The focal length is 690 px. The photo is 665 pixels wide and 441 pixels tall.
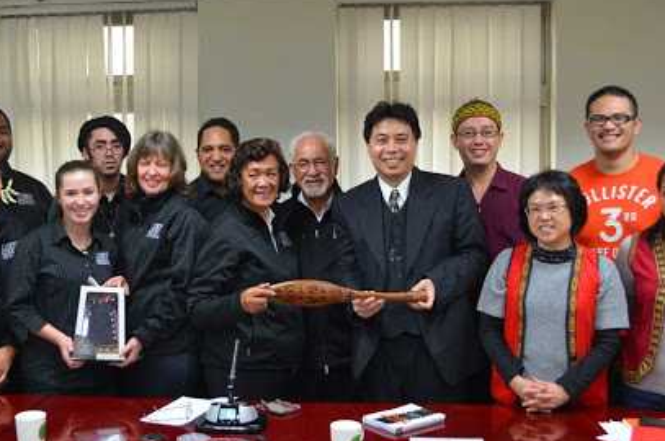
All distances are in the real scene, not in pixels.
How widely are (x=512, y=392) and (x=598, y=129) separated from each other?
1242 mm

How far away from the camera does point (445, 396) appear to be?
2693 mm

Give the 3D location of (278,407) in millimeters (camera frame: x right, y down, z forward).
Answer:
(-186, 631, 2369)

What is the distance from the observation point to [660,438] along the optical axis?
2.00m

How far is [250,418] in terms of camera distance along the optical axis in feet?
7.12

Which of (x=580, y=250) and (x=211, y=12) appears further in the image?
(x=211, y=12)

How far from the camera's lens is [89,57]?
4866 mm

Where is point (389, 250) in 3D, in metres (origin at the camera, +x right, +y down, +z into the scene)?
(0.22, 0.11, 2.68)

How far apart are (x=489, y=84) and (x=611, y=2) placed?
96 cm

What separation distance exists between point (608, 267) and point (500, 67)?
8.80 ft

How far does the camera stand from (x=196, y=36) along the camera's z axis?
4.81 metres

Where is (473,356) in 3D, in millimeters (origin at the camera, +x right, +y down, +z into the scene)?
(528, 515, 2711)

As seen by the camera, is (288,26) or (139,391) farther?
(288,26)

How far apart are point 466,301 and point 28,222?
2010mm

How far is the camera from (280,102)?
4.78 meters

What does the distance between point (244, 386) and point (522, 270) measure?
44.3 inches

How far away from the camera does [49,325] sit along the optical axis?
262cm

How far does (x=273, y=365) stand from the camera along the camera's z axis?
2716 millimetres

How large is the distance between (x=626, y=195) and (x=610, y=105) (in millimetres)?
387

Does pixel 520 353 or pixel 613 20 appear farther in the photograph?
pixel 613 20

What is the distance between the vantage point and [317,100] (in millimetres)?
4767
